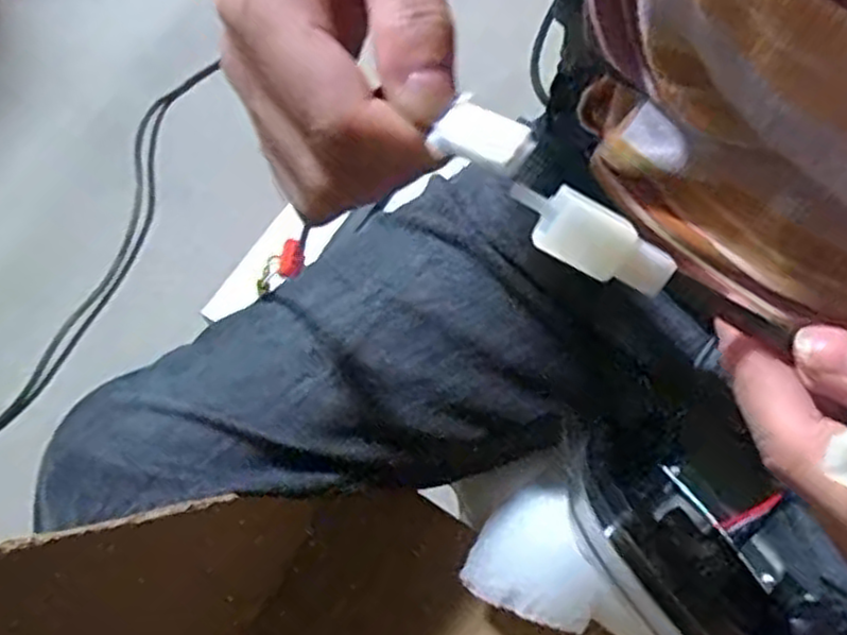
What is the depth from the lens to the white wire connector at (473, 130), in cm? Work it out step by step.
Edges: (440, 118), (522, 163)
Actual span across the view: about 2.0 cm
Span in the image = sqrt((522 - 440)^2 + (163 - 118)^2) = 94 px
Focal length: about 770 px
Depth = focal length * actual span / span in the image = 770 * 2.0 / 94 = 16.4 cm
